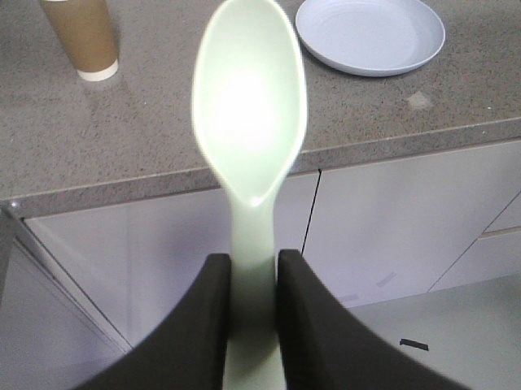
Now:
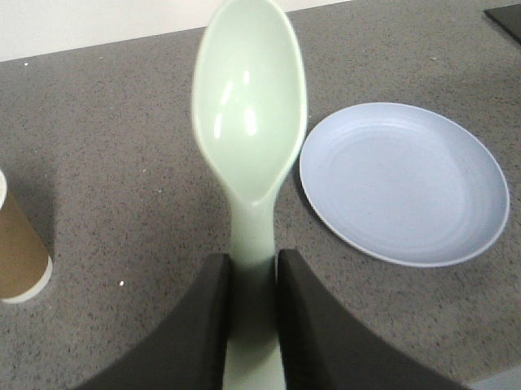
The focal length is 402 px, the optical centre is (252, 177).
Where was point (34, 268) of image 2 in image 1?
[110, 53]
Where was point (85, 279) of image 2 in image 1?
[140, 73]
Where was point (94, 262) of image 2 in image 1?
[146, 65]
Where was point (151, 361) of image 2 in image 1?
on the gripper
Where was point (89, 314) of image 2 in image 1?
[143, 89]
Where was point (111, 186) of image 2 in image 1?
[159, 28]
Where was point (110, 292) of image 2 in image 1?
[156, 80]
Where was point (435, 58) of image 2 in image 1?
out of view
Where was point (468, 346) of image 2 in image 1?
[395, 122]
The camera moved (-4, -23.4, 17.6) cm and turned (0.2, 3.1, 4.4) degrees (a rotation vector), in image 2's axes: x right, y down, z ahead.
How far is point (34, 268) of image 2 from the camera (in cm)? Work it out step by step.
Match in image 1: (110, 53)
Lens distortion: small
Corrected for the turn = (110, 53) rotated by (-0.2, -3.1, -4.4) degrees = (76, 64)
Parallax in y = 64 - 268 = -204 px
Pixels from centre = 64 - 177 = -113 px
Depth = (focal length * move down - pixels from centre * move ahead) / parallax = (402 * (-23.4) - (-113) * 17.6) / (-204) = (-9406.8 - (-1988.8)) / (-204) = -7418 / (-204) = 36.4 cm
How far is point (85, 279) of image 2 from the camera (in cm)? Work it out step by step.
Match in image 1: (140, 73)
Lens distortion: small
Corrected for the turn = (140, 73) rotated by (-0.2, -3.1, -4.4) degrees = (109, 83)
Parallax in y = 83 - 279 = -196 px
Pixels from centre = 83 - 177 = -94 px
Depth = (focal length * move down - pixels from centre * move ahead) / parallax = (402 * (-23.4) - (-94) * 17.6) / (-196) = (-9406.8 - (-1654.4)) / (-196) = -7752.4 / (-196) = 39.6 cm
